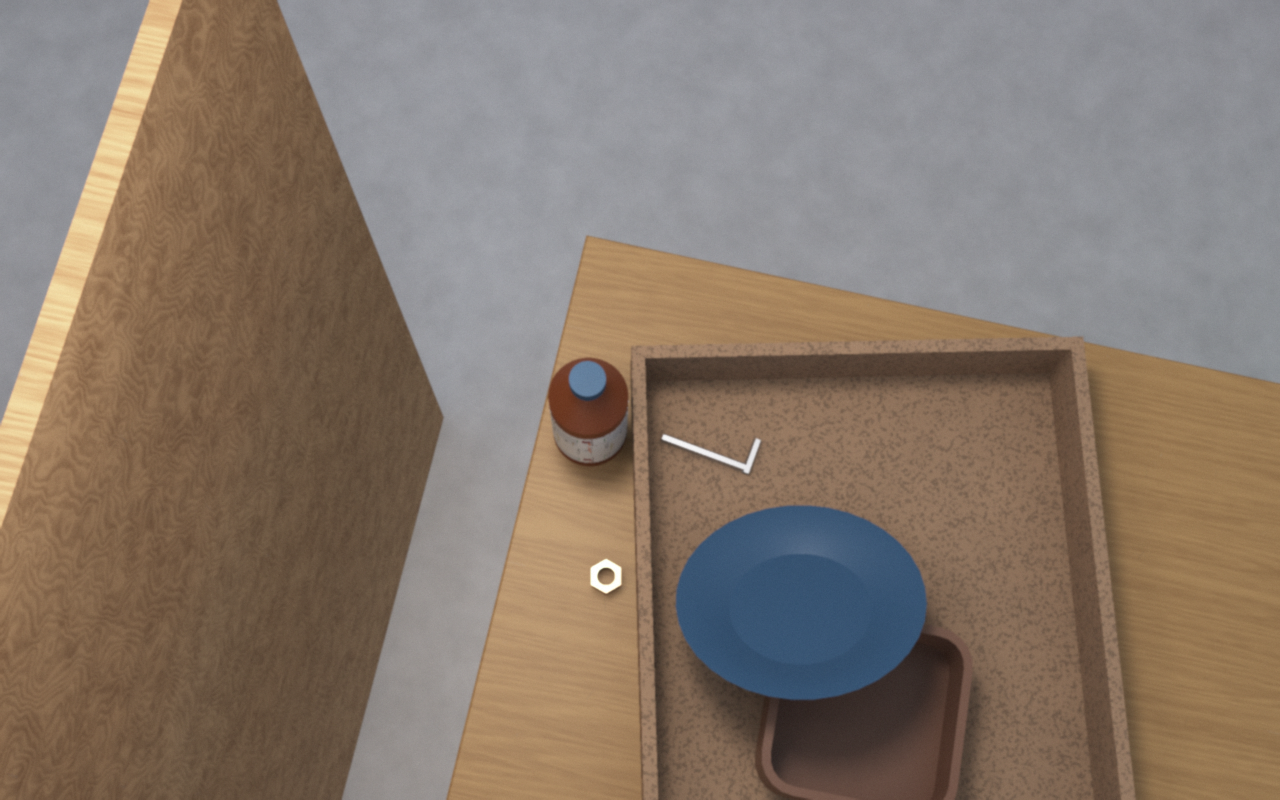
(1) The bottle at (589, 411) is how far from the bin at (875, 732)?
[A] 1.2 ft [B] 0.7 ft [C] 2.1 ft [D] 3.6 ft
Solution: [A]
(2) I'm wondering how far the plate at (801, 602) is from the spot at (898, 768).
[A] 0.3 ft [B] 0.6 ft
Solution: [B]
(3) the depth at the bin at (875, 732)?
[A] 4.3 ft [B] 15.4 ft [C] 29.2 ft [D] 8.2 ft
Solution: [A]
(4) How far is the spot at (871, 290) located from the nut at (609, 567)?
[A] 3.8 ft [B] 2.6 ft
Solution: [A]
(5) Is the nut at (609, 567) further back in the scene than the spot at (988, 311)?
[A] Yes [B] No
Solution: [B]
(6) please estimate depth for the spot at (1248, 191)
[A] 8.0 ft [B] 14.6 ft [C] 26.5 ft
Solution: [A]
